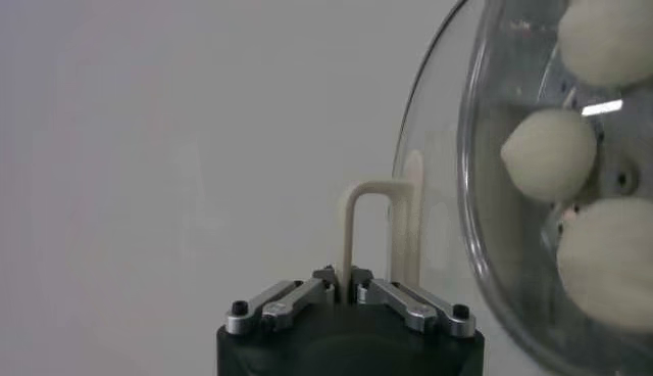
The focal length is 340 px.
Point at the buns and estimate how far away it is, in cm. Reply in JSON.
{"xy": [550, 153], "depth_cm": 24.5}
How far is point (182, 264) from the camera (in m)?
0.539
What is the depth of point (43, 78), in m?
0.548
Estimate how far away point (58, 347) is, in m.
0.552
